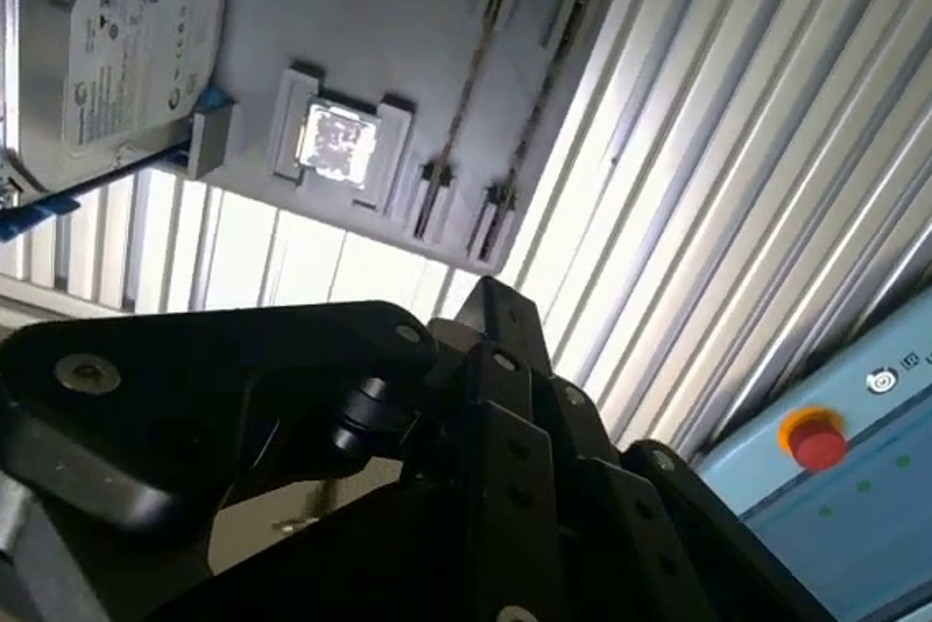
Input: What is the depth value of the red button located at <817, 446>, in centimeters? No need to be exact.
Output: 37 centimeters
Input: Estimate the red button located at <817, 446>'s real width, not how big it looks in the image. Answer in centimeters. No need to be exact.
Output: 3 centimeters
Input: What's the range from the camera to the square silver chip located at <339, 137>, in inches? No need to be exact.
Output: 13 inches
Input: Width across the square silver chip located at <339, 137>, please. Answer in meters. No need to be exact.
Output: 0.04 meters
